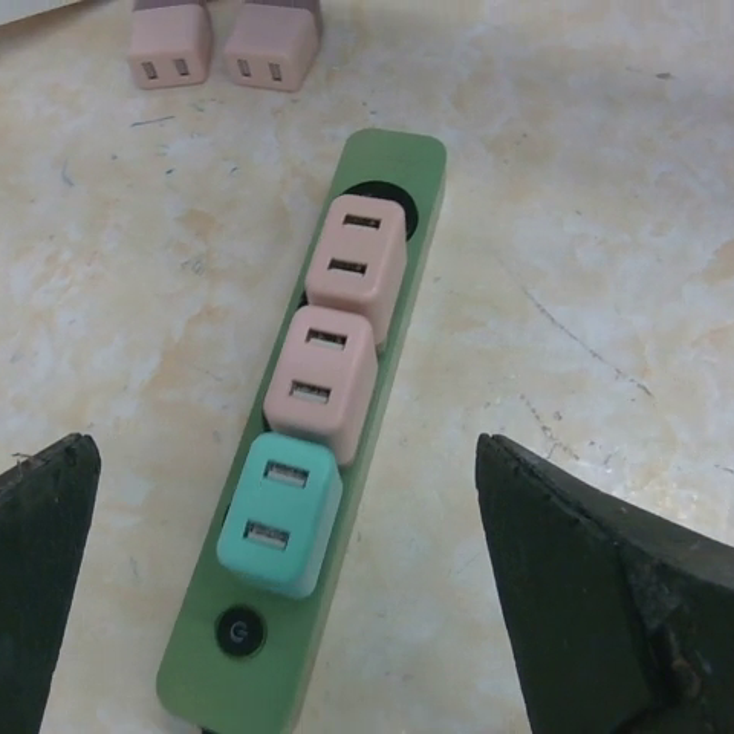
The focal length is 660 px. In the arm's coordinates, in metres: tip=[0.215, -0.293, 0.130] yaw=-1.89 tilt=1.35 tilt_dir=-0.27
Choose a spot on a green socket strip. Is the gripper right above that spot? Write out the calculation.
Green socket strip: pixel (234, 695)
Spot straight below the gripper: (312, 500)
Gap right in the image: about -0.034 m
Gap up in the image: about -0.048 m
Image right, in the arm's axes = (cos(yaw), sin(yaw)) = (cos(-1.89), sin(-1.89)) = (-0.314, -0.949)
Image up, in the arm's axes = (-sin(yaw), cos(yaw)) = (0.949, -0.314)
Move = gap right * image right + gap up * image up = -0.034 * (-0.314, -0.949) + (-0.048) * (0.949, -0.314) = (-0.035, 0.047) m
Goal = tip + move = (0.215, -0.293) + (-0.035, 0.047) = (0.180, -0.246) m
Length of the move = sqrt((-0.035)^2 + 0.047^2) = 0.059 m
Lined up (within 0.02 m)? 0.059 >= 0.02, so no
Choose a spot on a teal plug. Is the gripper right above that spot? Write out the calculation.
Teal plug: pixel (276, 534)
Spot straight below the gripper: (312, 500)
Gap right in the image: about -0.011 m
Gap up in the image: about -0.008 m
Image right, in the arm's axes = (cos(yaw), sin(yaw)) = (cos(-1.89), sin(-1.89)) = (-0.314, -0.949)
Image up, in the arm's axes = (-sin(yaw), cos(yaw)) = (0.949, -0.314)
Move = gap right * image right + gap up * image up = -0.011 * (-0.314, -0.949) + (-0.008) * (0.949, -0.314) = (-0.004, 0.013) m
Goal = tip + move = (0.215, -0.293) + (-0.004, 0.013) = (0.211, -0.280) m
Length of the move = sqrt((-0.004)^2 + 0.013^2) = 0.014 m
Lined up (within 0.02 m)? 0.014 < 0.02, so yes
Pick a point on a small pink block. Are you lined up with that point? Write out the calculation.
Small pink block: pixel (324, 370)
Spot straight below the gripper: (312, 500)
Gap right in the image: about 0.005 m
Gap up in the image: about 0.039 m
Image right, in the arm's axes = (cos(yaw), sin(yaw)) = (cos(-1.89), sin(-1.89)) = (-0.314, -0.949)
Image up, in the arm's axes = (-sin(yaw), cos(yaw)) = (0.949, -0.314)
Move = gap right * image right + gap up * image up = 0.005 * (-0.314, -0.949) + 0.039 * (0.949, -0.314) = (0.035, -0.017) m
Goal = tip + move = (0.215, -0.293) + (0.035, -0.017) = (0.250, -0.310) m
Length of the move = sqrt(0.035^2 + (-0.017)^2) = 0.039 m
Lined up (within 0.02 m)? 0.039 >= 0.02, so no
